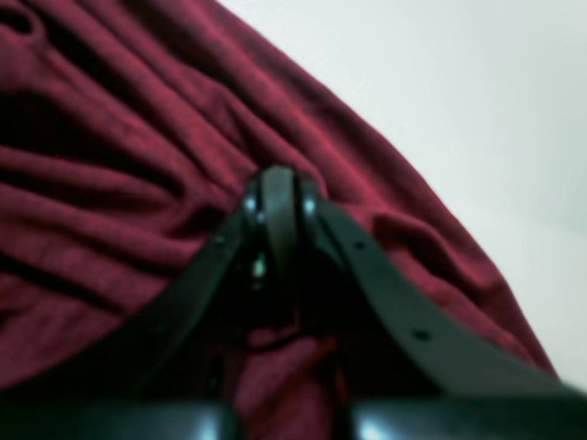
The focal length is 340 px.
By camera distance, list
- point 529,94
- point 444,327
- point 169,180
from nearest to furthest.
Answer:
point 444,327
point 169,180
point 529,94

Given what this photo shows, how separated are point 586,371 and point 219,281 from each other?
0.522 ft

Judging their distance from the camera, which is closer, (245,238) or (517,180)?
(245,238)

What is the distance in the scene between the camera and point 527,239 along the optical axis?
14.0 cm

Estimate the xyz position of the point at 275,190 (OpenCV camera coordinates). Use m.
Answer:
(-0.005, -0.009, 0.098)

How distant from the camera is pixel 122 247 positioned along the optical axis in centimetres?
11.2

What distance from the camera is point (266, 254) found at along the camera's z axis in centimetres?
9.5

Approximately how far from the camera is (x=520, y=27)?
6.65 inches

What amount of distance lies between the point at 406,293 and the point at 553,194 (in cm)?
12.7

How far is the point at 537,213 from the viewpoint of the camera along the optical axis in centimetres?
14.5

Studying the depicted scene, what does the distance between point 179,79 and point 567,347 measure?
188mm

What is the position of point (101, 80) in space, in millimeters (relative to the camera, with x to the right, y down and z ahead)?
(-70, -51, 121)

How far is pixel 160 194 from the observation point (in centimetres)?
11.9

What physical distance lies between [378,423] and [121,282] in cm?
10.0

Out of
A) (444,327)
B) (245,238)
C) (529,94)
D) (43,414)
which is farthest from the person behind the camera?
(529,94)

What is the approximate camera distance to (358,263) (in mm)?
76

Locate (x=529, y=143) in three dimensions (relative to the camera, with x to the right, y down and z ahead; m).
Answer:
(0.107, -0.035, 0.152)

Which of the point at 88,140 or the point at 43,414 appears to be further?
the point at 88,140

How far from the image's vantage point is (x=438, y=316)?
0.204 ft

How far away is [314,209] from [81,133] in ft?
0.281

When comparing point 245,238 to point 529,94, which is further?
point 529,94

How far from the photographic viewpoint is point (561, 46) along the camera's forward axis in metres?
0.174
